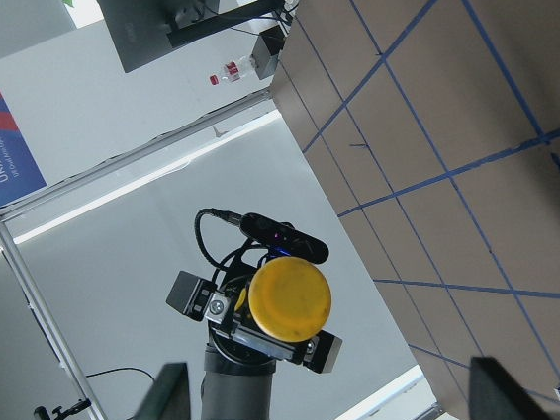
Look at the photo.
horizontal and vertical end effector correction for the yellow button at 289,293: left: 1.4 cm, up: 1.0 cm
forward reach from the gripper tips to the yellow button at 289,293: 5.5 cm
